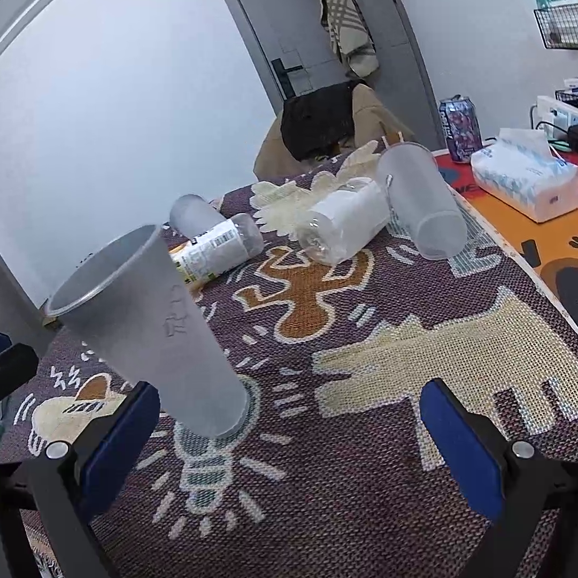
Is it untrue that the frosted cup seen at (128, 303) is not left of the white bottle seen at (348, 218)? yes
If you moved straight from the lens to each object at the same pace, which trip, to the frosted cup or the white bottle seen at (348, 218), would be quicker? the frosted cup
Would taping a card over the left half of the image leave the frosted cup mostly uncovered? no
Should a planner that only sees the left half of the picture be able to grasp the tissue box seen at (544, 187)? no
